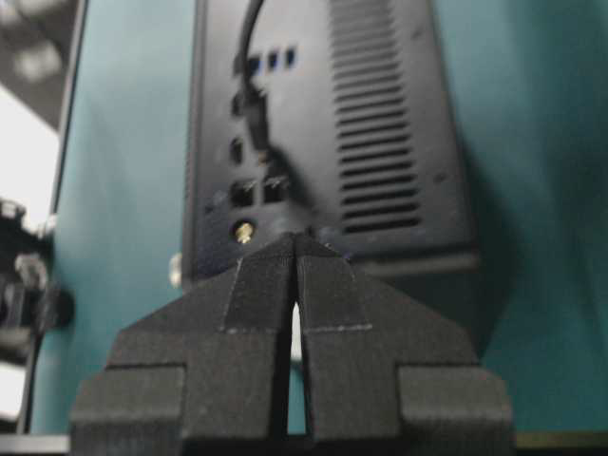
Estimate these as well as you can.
The spot at <515, 304> has a depth from the camera of 0.375 m.
The spot at <59, 247> has a depth from the camera of 0.475 m.
The spot at <533, 239> has a depth from the camera of 0.390 m.
